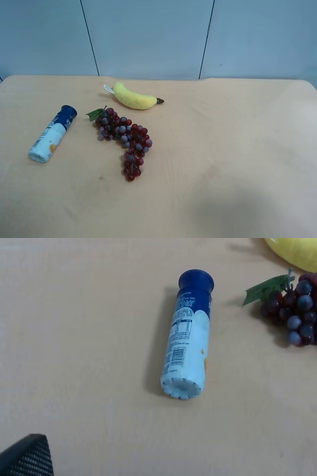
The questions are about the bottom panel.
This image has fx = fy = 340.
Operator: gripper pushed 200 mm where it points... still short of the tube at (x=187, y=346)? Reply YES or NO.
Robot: YES
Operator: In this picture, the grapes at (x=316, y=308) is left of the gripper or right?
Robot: right
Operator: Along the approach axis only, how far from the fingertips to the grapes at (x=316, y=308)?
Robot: 32.7 cm
